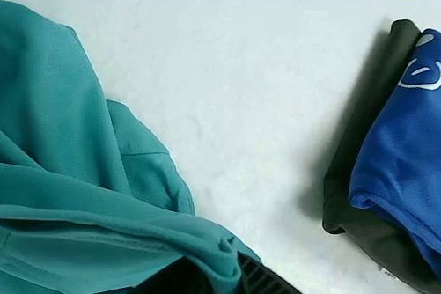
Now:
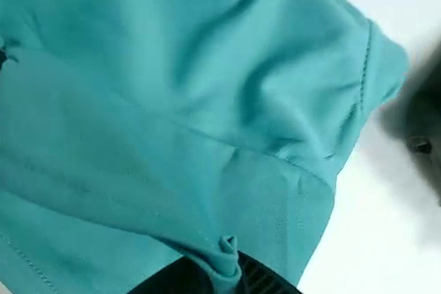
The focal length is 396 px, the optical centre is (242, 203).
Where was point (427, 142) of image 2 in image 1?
[338, 227]
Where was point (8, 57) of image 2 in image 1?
out of view
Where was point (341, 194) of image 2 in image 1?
hidden
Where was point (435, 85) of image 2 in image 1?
[340, 166]
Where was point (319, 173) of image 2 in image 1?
hidden
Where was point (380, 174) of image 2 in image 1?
[313, 257]
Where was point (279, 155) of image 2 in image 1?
hidden
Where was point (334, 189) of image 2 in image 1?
hidden
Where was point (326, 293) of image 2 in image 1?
out of view
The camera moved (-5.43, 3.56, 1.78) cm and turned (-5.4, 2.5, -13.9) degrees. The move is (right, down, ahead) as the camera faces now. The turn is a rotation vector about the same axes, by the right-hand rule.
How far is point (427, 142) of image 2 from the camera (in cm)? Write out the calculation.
In image 1: (338, 227)
Lens distortion: small
With the camera's turn undone = (338, 227) rotated by (5.4, -2.5, 13.9) degrees = (316, 210)
Parallax in x = 316 - 427 = -111 px
Pixels from centre = 316 - 242 = 74 px
Depth = (focal length * move right - pixels from centre * move ahead) / parallax = (396 * (-5.43) - 74 * 1.78) / (-111) = (-2150.28 - 131.72) / (-111) = -2282 / (-111) = 20.6 cm
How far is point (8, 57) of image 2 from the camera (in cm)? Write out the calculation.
In image 1: out of view, so can't triangulate
Estimated depth: about 17.5 cm
